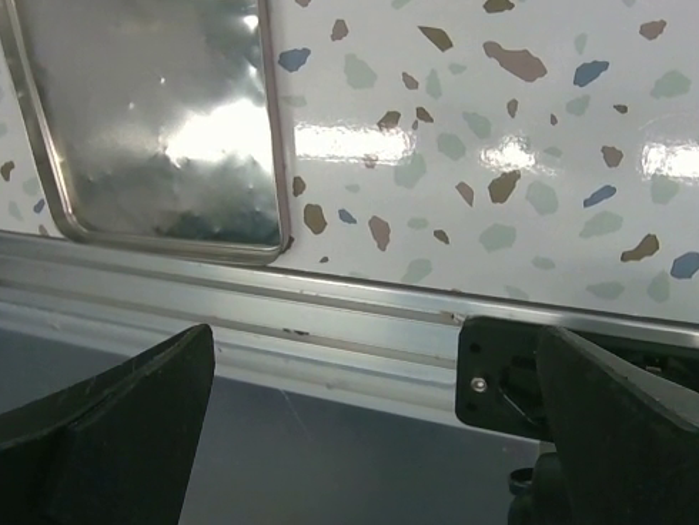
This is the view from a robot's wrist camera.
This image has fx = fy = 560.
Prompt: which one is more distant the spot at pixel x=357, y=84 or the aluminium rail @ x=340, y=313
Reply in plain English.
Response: The more distant is the aluminium rail @ x=340, y=313.

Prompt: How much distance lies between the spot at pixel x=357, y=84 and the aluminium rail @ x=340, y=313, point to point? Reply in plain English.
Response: Somewhere around 13.7 cm.

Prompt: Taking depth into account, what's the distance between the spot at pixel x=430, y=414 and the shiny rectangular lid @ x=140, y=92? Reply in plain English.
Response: Approximately 26.6 cm.

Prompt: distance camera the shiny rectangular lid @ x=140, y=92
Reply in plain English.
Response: Somewhere near 34.5 cm.

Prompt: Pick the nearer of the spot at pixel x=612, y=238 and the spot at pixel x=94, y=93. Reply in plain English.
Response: It's the spot at pixel x=612, y=238.

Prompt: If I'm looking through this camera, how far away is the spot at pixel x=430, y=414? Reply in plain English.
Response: The spot at pixel x=430, y=414 sits about 35.1 cm away.

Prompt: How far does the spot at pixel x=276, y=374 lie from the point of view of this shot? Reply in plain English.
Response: Roughly 38.8 cm from the viewpoint.

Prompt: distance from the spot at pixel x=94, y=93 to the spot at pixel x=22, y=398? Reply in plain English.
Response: Roughly 31.3 cm.

